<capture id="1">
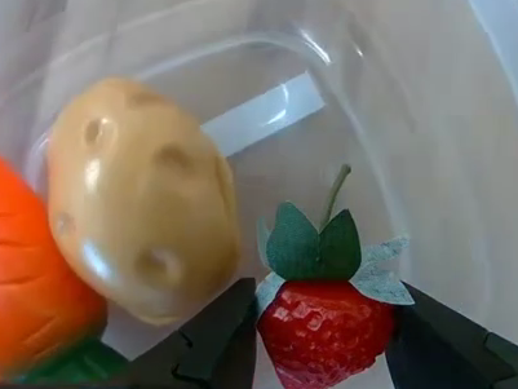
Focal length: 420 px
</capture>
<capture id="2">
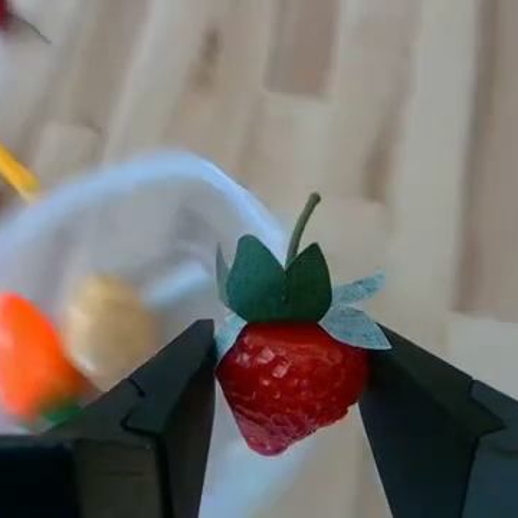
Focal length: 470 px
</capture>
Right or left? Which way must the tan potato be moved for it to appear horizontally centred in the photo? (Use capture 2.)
right
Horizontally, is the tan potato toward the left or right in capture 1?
left
